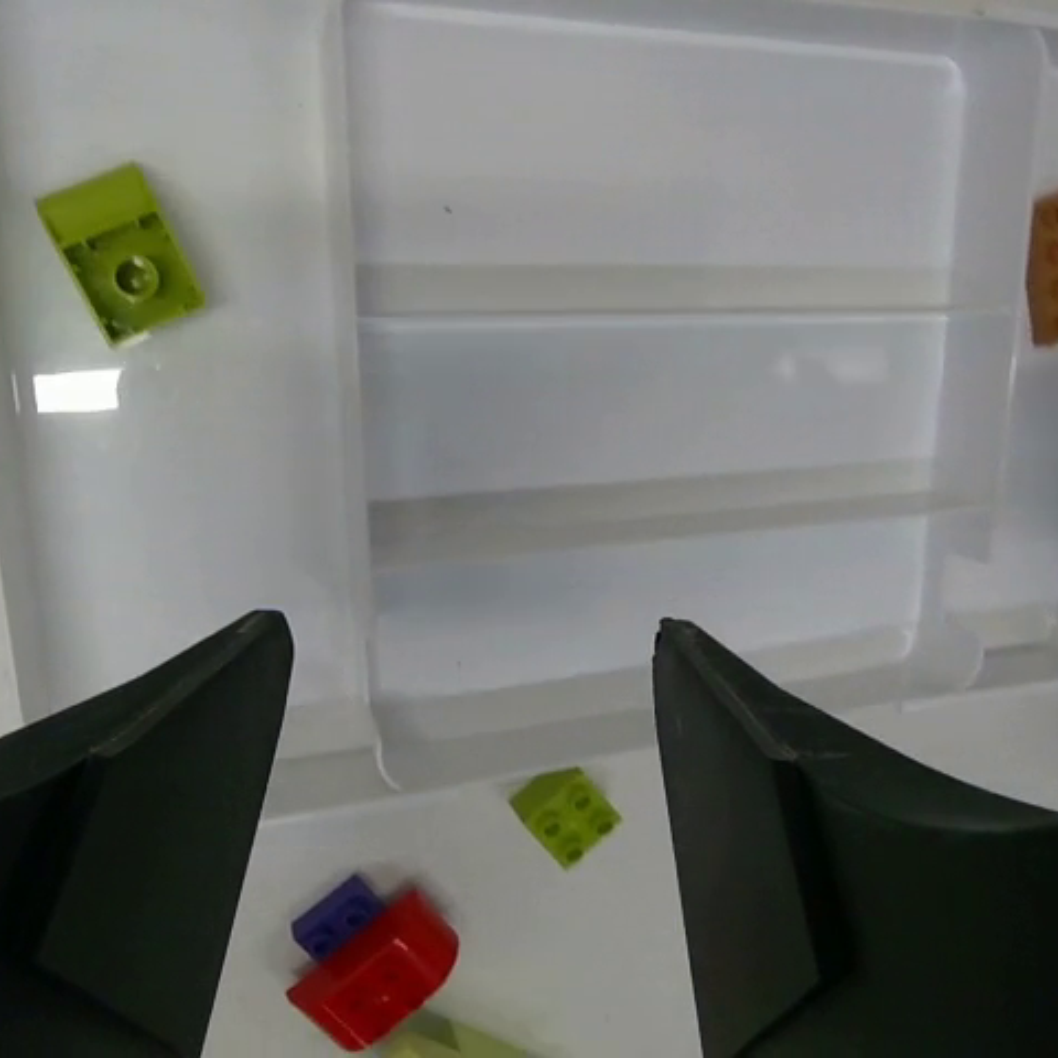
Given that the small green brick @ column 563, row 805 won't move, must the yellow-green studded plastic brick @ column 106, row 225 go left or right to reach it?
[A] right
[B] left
A
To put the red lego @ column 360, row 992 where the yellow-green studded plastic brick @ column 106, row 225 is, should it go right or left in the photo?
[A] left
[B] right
A
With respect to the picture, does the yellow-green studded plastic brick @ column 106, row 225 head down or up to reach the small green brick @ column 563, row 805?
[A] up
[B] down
B
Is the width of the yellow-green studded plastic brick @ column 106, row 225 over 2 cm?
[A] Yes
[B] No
A
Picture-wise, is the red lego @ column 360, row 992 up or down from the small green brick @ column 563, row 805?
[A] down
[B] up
A
